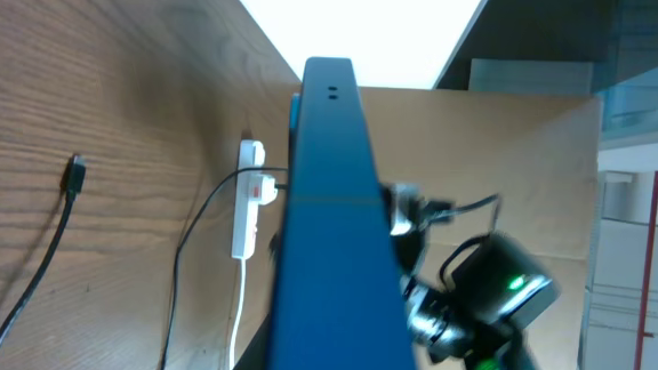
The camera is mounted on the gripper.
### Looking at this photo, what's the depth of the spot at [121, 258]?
13.8 inches

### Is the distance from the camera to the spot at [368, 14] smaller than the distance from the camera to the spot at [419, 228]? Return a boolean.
false

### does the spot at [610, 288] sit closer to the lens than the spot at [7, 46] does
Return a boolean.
false

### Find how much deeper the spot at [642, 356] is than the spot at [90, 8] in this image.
93.1 inches

